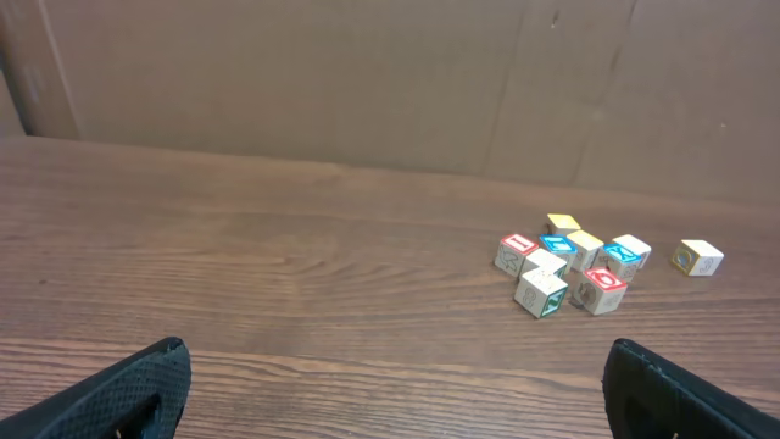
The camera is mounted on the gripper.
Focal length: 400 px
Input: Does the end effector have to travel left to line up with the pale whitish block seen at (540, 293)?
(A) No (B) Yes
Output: A
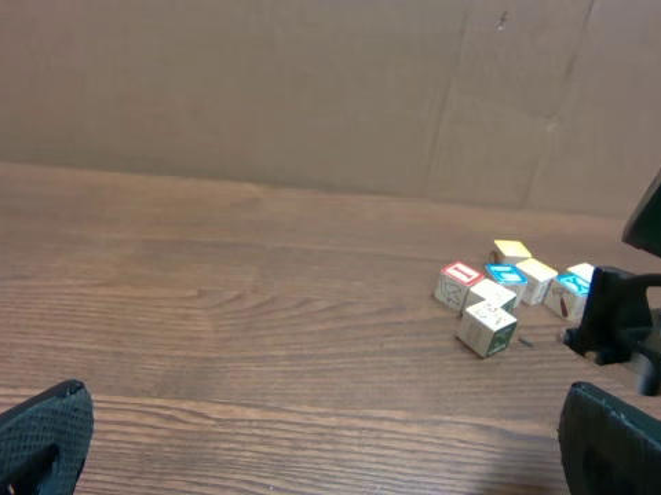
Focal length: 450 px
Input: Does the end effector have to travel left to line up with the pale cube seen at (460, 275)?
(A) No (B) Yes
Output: A
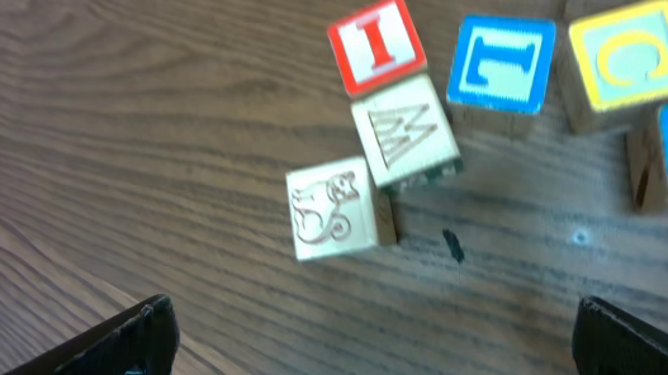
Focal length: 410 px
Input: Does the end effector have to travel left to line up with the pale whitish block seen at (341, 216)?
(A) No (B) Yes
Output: B
